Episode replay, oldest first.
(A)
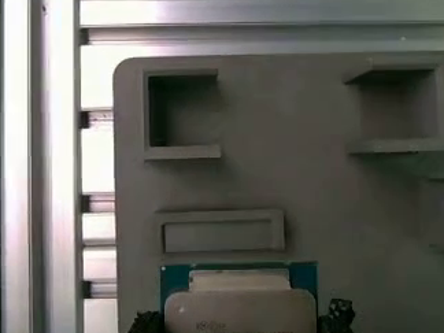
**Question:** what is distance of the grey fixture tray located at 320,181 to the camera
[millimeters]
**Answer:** Roughly 255 mm.

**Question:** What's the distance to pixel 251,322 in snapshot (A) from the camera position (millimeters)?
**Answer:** Roughly 155 mm.

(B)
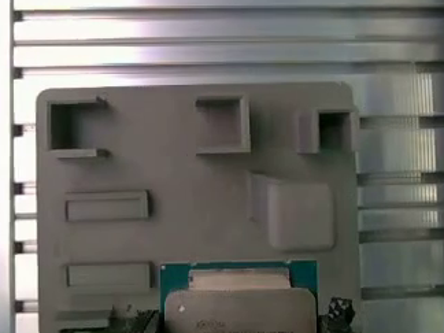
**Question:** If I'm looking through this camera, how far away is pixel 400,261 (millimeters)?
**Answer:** Roughly 391 mm.

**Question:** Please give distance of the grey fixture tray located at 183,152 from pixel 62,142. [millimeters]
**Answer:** Roughly 80 mm.

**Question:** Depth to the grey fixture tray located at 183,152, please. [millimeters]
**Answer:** Roughly 370 mm.

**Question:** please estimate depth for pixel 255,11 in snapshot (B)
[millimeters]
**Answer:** Roughly 378 mm.

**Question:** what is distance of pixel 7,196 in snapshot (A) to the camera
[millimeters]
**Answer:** Roughly 253 mm.

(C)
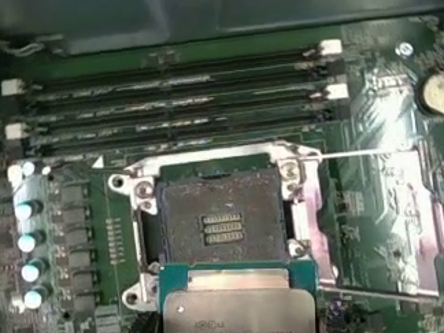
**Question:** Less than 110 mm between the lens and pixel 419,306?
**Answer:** No.

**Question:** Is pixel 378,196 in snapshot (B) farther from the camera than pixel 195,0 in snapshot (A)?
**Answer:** Yes.

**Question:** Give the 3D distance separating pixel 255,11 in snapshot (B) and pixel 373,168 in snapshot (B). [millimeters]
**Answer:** Roughly 138 mm.

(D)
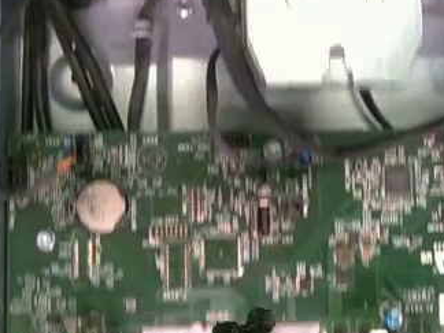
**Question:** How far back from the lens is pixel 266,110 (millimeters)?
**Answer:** Roughly 165 mm.

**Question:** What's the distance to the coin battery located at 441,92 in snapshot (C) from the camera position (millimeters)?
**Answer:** Roughly 260 mm.

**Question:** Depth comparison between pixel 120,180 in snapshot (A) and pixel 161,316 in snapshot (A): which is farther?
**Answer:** Pixel 120,180 in snapshot (A).

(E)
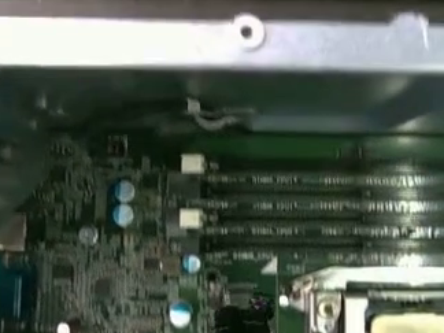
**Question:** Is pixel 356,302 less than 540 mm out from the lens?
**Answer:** Yes.

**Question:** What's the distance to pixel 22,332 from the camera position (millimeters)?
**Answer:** Roughly 211 mm.

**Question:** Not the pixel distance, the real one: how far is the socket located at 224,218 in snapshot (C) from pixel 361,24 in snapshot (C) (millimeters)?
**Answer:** Roughly 117 mm.

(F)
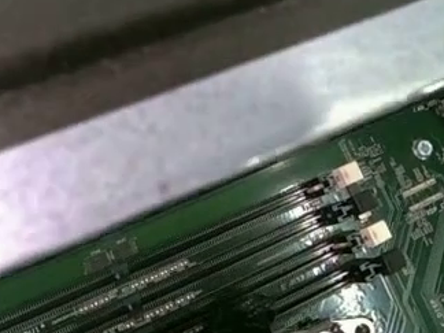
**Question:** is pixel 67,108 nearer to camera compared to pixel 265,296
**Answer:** Yes.

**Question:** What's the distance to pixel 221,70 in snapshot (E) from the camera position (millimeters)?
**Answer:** Roughly 75 mm.

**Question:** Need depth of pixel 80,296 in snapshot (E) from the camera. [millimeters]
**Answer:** Roughly 217 mm.

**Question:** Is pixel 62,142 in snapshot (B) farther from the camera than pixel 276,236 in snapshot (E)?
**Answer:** Yes.

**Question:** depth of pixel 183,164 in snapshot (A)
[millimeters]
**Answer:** Roughly 252 mm.

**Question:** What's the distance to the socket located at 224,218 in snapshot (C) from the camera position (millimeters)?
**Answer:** Roughly 261 mm.

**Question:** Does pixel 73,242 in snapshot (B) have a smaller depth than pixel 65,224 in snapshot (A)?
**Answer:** No.

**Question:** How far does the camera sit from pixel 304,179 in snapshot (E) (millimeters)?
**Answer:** Roughly 223 mm.

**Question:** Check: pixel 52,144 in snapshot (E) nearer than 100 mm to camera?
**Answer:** No.

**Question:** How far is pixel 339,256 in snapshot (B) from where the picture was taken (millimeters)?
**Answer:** Roughly 382 mm.

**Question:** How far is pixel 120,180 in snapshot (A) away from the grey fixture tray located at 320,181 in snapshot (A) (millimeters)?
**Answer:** Roughly 92 mm.

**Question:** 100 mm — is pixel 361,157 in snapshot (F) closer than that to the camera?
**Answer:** No.

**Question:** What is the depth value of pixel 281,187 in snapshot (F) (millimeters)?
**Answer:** Roughly 189 mm.

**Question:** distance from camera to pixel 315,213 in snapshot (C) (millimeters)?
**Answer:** Roughly 256 mm.

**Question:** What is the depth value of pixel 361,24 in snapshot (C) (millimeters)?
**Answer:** Roughly 265 mm.

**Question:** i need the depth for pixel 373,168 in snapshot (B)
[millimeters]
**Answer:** Roughly 388 mm.

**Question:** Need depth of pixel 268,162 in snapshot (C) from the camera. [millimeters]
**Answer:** Roughly 263 mm.

